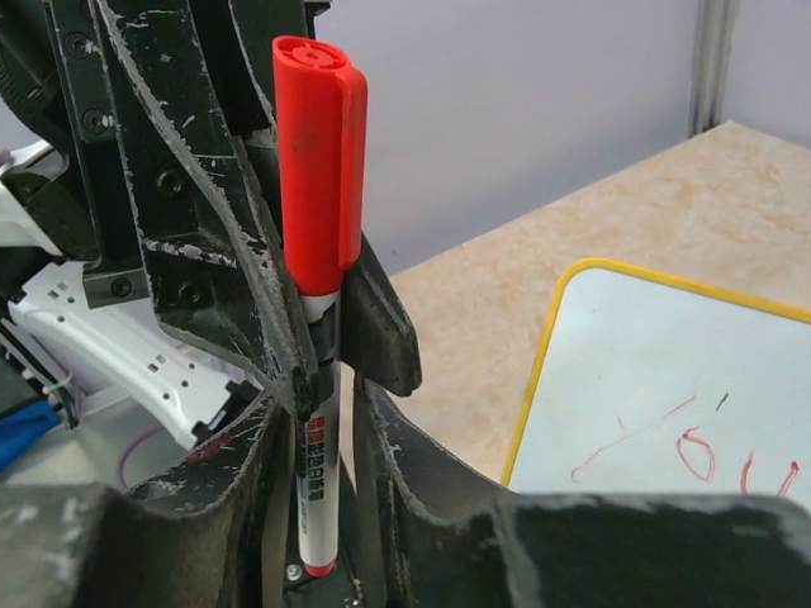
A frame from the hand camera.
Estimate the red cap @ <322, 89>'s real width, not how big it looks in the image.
1.3 cm.
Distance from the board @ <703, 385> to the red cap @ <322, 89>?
29.4 cm.
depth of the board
28.7 cm.
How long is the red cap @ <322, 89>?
4.2 cm.
